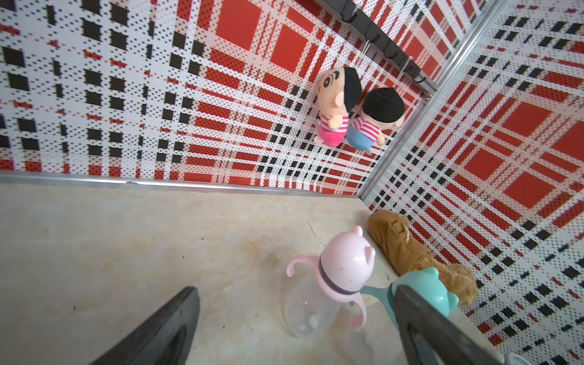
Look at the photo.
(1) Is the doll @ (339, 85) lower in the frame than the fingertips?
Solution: No.
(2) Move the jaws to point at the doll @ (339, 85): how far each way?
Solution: Move 9.6 centimeters to the right and 5.9 centimeters up to align with the doll @ (339, 85).
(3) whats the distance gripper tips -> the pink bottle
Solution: Close to 18.2 centimeters.
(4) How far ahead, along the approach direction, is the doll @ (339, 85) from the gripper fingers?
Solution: 41.6 centimeters.
